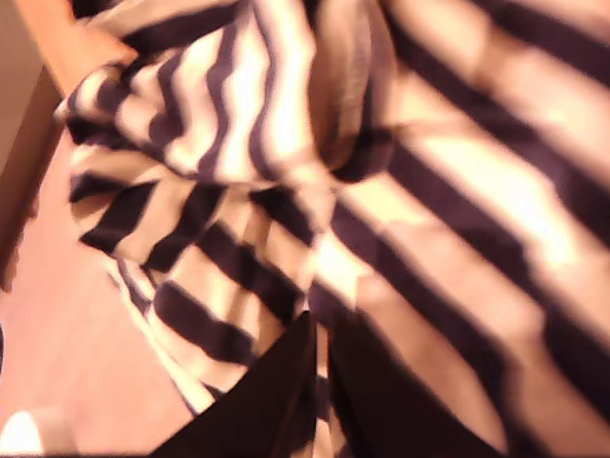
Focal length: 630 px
[request] Estimate how far from the lens the spot at (10,28) is. Measure in centimetres. Answer in JSON.
[reply] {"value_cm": 185.7}
[request] The spot at (198,449) is how far from the camera, in centimetres? Answer in JSON.
[reply] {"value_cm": 8.1}
[request] How far from the camera would you say the spot at (275,444) is, in centimetres? Answer in JSON.
[reply] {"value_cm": 8.2}
[request] what is distance of the spot at (428,413) to the camera
Measure in centimetres. Answer in JSON.
[reply] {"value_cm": 9.0}
[request] Tell me the distance from the viewpoint to the spot at (351,433). Measure in centimetres. Answer in JSON.
[reply] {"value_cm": 9.6}
[request] what depth is the spot at (39,32) at
Measure in centimetres. Answer in JSON.
[reply] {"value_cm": 43.5}
[request] What's the camera's distance to the spot at (432,457), in centimetres? Answer in JSON.
[reply] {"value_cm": 7.9}
